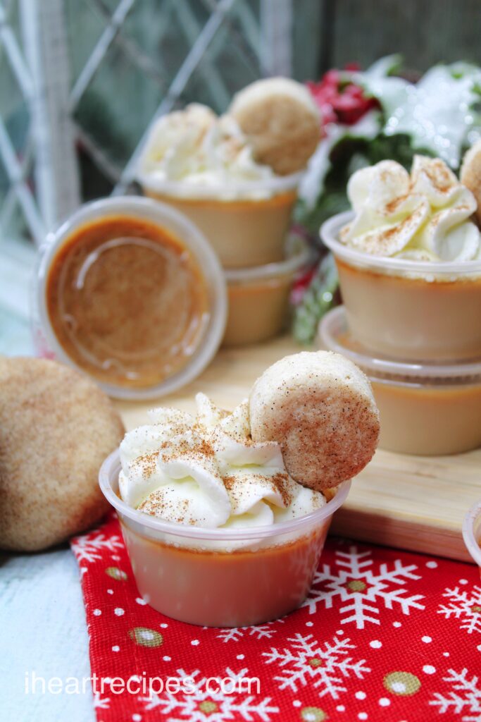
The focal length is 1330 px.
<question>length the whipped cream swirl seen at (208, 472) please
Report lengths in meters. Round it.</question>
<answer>0.05 meters</answer>
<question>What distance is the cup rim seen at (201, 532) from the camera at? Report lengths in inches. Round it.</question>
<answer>13 inches</answer>
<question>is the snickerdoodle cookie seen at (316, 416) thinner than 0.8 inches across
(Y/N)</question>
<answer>N</answer>
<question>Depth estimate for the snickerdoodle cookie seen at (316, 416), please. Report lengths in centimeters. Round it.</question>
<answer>33 centimeters</answer>
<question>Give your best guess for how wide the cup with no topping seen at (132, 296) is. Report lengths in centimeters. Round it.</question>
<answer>7 centimeters</answer>
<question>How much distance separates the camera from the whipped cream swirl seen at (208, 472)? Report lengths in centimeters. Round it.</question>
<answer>32 centimeters</answer>
